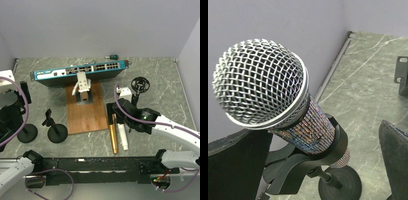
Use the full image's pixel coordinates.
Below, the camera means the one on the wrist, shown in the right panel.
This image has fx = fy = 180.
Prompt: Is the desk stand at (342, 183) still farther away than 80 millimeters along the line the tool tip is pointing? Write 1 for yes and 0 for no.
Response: 0

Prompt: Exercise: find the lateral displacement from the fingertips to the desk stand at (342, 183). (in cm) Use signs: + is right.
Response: 2.9

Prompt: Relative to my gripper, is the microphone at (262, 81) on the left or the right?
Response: left

